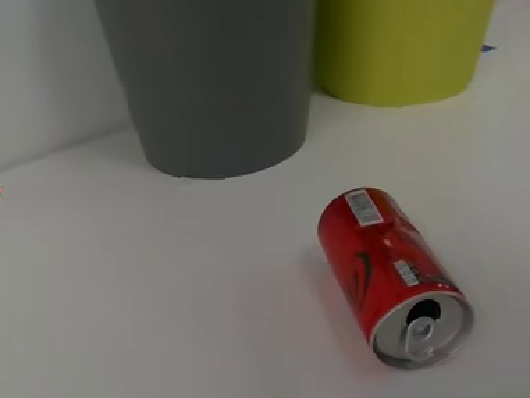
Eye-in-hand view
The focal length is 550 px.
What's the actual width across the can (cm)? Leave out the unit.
5.0
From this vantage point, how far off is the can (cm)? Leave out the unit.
27.3
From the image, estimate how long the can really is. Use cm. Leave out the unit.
11.2
